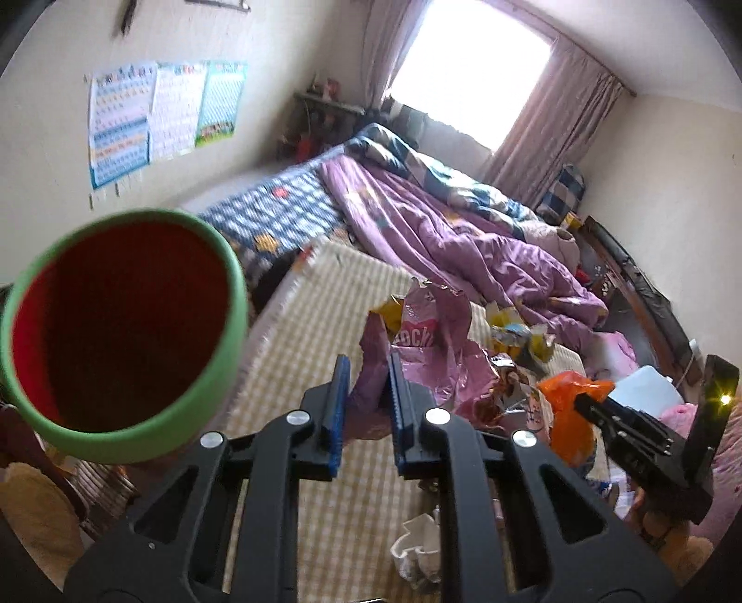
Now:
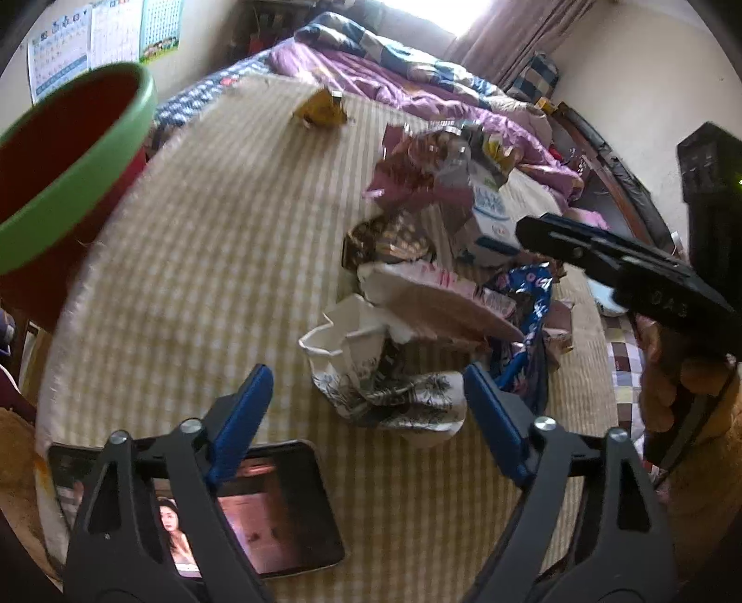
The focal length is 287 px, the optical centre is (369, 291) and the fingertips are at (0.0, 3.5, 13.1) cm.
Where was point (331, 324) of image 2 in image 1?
[409, 534]
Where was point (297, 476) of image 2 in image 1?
out of view
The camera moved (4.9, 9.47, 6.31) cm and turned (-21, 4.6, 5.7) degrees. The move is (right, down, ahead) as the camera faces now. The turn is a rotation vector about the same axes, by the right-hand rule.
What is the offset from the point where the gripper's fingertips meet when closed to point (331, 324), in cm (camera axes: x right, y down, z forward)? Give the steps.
Same point in image 1: (409, 534)
Lens distortion: too large to triangulate
Estimated depth: about 14.3 cm
Right of the camera = (x - centre x) * depth / focal length = (331 - 369) * 14.3 / 287 = -1.9 cm
Down from the camera = (y - centre y) * depth / focal length = (324 - 291) * 14.3 / 287 = 1.6 cm
From the fingertips = (right, down, depth) - fingertips = (-1.9, 1.6, 14.3) - (0.0, 3.5, 13.1) = (-1.9, -1.9, 1.2) cm
Between the fingers? no
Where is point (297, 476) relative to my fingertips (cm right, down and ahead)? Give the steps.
Same point in image 1: out of view, so can't triangulate
Estimated depth: about 11.1 cm
Right of the camera: about -3.4 cm
Down from the camera: about 8.7 cm
From the fingertips = (right, down, depth) - fingertips = (-3.4, 8.7, 11.1) - (0.0, 3.5, 13.1) = (-3.4, 5.2, -2.0) cm
Between the fingers? no
